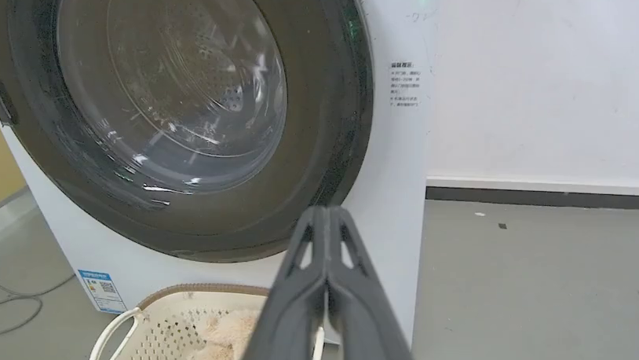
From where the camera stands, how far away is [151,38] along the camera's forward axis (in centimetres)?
48.5

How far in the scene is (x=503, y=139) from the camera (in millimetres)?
922

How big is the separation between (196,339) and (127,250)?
0.193m

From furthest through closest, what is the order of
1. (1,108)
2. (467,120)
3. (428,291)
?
(467,120) → (428,291) → (1,108)

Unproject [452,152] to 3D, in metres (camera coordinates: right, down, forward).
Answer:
(0.333, -0.067, 0.967)

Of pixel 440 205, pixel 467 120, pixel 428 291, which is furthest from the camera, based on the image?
pixel 440 205

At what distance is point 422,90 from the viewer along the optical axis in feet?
1.308

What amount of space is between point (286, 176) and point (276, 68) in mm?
125

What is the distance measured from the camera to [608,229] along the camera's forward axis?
0.886 metres

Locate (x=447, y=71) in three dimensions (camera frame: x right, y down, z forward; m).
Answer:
(0.288, -0.244, 0.875)

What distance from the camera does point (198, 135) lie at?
1.771 feet

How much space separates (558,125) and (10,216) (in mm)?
1509

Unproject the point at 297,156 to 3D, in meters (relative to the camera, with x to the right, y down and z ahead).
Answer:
(-0.024, -0.027, 0.440)

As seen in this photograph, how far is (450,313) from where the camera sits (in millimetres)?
718

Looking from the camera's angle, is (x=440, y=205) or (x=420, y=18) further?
(x=440, y=205)

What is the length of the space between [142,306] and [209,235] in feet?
0.607

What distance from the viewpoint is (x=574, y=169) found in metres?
0.924

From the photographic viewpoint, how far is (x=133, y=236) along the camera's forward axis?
21.86 inches

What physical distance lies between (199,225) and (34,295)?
0.621 m

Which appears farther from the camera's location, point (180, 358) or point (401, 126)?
point (180, 358)

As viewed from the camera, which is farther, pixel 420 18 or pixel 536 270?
pixel 536 270

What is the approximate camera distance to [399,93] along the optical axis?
0.406m

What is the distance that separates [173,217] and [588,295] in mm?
767
